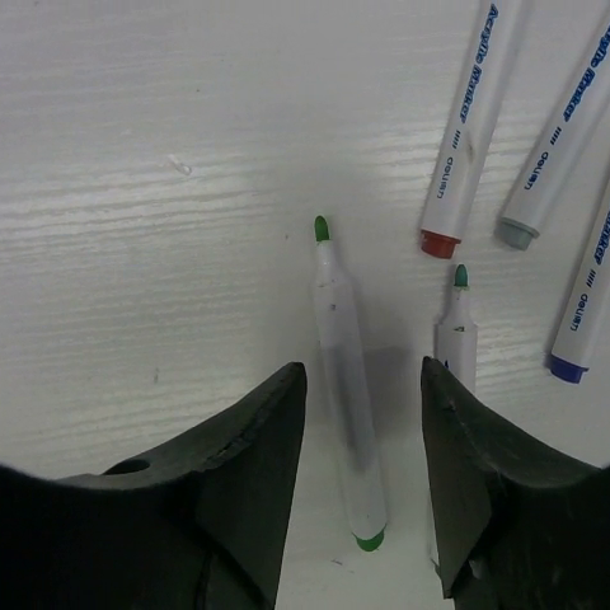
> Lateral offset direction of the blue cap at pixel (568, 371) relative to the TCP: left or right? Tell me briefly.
My answer: right.
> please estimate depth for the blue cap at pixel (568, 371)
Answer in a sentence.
Its depth is about 16 cm.
